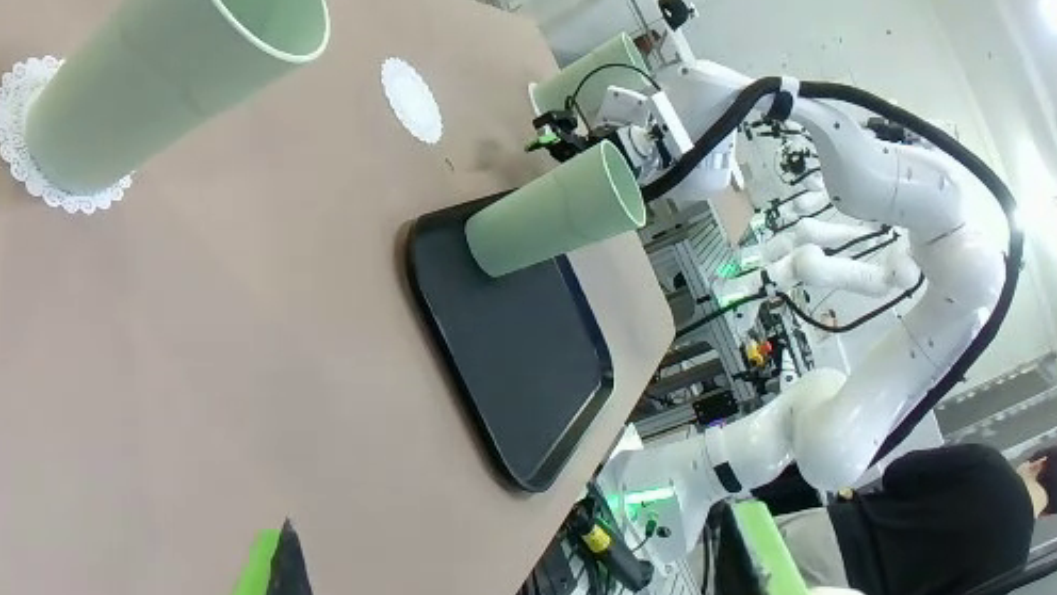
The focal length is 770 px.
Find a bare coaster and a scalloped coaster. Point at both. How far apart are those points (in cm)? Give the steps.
Bare coaster: at (405, 99), depth ≈ 74.2 cm
Scalloped coaster: at (15, 124), depth ≈ 33.6 cm
Gap across the image ≈ 17.3 cm
Depth gap = 74.2 - 33.6 = 40.6 cm
Total distance = √(gap across the image² + depth gap²) = √(17.3² + 40.6²) = 44.1 cm
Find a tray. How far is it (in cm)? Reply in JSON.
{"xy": [531, 363], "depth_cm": 76.2}
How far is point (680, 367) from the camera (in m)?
3.365
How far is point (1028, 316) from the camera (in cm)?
497.6
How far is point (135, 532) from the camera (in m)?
0.324
